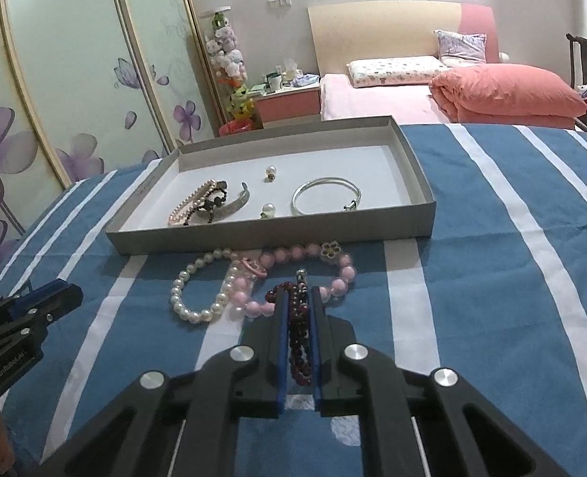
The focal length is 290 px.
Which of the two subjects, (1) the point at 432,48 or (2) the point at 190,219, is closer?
(2) the point at 190,219

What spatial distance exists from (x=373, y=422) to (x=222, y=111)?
2506 millimetres

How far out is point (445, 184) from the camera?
27.5cm

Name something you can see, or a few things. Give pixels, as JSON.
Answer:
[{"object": "silver bangle", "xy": [325, 197]}]

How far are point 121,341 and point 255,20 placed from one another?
233.0 centimetres

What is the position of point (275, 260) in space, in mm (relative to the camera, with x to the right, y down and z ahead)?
(-15, 18, 237)

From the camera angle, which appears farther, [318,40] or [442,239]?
[318,40]

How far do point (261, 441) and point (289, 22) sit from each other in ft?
7.748

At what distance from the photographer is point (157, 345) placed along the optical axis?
19.9 centimetres

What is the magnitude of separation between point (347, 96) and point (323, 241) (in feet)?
5.017

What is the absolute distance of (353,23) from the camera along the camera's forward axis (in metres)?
1.654

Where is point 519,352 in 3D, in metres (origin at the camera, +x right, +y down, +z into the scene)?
(0.143, 0.075, 0.134)

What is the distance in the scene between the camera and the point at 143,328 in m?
0.213

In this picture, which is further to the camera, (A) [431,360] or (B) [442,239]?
(B) [442,239]

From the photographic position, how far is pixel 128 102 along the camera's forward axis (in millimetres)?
1227

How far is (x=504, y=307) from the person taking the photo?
160 millimetres

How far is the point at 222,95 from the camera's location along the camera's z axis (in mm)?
2069

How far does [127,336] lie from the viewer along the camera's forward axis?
0.209 meters
